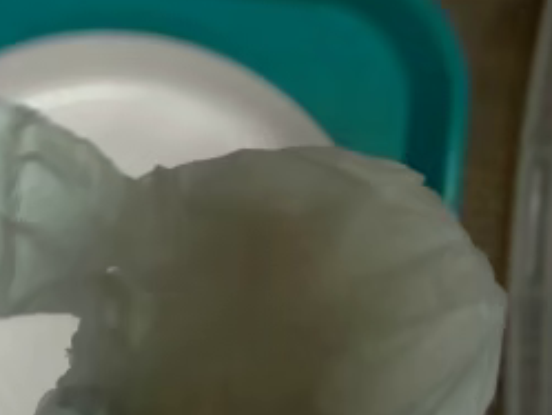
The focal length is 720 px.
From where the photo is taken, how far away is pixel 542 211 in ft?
0.808

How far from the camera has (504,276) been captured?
0.252m

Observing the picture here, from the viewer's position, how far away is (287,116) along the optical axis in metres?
0.232

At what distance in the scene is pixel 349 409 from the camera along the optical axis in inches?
3.87

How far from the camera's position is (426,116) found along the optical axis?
0.249 meters

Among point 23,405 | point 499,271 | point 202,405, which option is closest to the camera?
point 202,405

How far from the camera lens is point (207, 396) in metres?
0.092

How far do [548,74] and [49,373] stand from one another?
0.635 ft

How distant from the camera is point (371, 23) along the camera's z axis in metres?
0.255

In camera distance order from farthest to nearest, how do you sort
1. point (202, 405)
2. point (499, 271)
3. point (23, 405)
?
point (499, 271), point (23, 405), point (202, 405)

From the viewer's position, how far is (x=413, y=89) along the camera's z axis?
0.253 metres

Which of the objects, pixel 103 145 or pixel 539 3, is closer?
pixel 103 145

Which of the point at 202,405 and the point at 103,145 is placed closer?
the point at 202,405

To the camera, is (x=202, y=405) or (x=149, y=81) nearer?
(x=202, y=405)

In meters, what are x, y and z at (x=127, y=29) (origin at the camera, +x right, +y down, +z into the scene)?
(-0.054, -0.064, 0.253)

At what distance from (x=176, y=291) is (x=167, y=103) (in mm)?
154

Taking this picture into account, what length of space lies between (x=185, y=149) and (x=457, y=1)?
0.109 meters

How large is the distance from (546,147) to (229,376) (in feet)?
0.607

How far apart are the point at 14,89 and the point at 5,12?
0.134ft

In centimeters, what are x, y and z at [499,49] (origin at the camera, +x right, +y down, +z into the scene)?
(7.5, -5.4, 26.2)

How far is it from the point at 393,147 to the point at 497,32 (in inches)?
2.20

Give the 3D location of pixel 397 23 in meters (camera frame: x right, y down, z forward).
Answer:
(0.040, -0.062, 0.251)

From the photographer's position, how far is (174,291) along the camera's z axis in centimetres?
9.5
